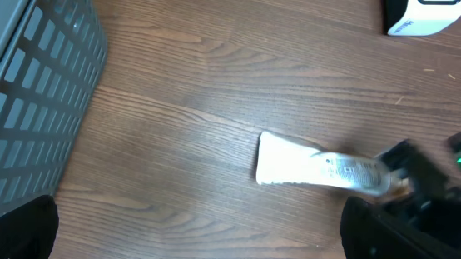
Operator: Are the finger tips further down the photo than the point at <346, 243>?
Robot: no
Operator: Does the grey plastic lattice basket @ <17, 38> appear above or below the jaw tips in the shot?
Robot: above
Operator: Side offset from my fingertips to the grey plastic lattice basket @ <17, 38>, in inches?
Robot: 4.9 to the left
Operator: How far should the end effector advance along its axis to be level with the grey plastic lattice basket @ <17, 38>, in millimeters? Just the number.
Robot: 123
